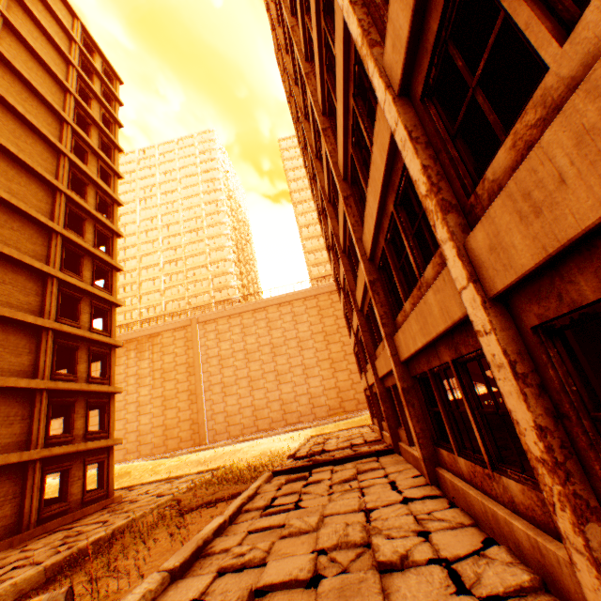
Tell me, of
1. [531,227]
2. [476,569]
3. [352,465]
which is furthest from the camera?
[352,465]

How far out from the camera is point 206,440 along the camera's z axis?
4094cm

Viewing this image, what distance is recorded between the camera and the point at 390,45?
12.8 feet

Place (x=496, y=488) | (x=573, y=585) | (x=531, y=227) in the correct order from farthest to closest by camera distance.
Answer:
(x=496, y=488), (x=573, y=585), (x=531, y=227)

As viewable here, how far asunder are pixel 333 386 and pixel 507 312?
40175 mm

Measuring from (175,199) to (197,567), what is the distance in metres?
73.2

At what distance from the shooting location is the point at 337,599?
3416mm

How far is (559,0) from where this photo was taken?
187 centimetres

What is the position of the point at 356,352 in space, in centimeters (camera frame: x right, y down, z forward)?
(408, 381, 2197)

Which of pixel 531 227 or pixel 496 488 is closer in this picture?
pixel 531 227

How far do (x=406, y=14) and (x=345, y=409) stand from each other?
41.2 m

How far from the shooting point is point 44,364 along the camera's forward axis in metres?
15.1

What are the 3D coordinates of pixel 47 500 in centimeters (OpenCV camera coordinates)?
(-1478, 1171, 1755)

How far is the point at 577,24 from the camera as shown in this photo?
1.73m

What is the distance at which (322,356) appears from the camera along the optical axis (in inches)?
1688

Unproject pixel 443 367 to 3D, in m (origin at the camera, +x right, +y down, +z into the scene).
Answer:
(2.51, 1.18, 5.27)

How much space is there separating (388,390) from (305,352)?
31718mm

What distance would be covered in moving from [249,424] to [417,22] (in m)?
43.7

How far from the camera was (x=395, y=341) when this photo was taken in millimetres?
7664

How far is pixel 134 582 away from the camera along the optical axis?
5914mm

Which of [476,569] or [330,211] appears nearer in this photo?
[476,569]

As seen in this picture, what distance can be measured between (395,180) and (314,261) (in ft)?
174

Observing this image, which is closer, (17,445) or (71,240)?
(17,445)
